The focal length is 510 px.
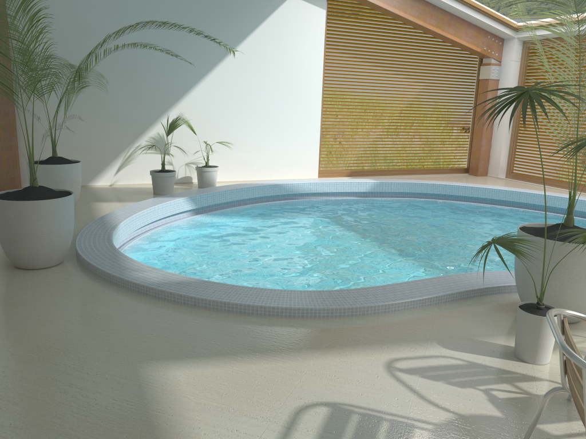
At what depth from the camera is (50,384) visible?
8.95 feet

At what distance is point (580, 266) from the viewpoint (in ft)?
11.5

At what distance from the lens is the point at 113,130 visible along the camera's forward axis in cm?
862

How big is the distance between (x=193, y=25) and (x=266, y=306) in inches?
262

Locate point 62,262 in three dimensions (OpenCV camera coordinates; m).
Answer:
(-2.15, 0.40, 4.72)

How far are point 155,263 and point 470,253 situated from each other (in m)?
3.86

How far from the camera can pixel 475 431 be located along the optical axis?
2464 mm

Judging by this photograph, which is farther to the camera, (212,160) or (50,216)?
(212,160)

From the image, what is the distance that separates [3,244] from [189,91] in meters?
5.29

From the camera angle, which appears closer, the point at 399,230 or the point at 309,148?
the point at 399,230

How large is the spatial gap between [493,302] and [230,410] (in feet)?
8.25

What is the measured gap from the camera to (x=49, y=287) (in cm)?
410

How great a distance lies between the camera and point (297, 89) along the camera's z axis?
32.2 ft

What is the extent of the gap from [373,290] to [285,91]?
255 inches

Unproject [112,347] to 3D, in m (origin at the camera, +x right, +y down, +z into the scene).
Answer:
(-1.12, 0.80, 3.15)

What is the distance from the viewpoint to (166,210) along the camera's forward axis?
23.7 ft

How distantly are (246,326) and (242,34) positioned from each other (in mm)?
6998

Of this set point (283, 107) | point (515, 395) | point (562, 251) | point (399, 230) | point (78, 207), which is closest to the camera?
point (515, 395)

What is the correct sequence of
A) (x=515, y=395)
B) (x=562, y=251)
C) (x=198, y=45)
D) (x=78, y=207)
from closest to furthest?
1. (x=515, y=395)
2. (x=562, y=251)
3. (x=78, y=207)
4. (x=198, y=45)

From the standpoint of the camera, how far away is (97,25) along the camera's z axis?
818cm

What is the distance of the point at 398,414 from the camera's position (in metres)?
2.58

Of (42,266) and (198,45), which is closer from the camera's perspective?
(42,266)

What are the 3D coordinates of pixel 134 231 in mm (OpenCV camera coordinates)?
(-2068, 161, 6632)
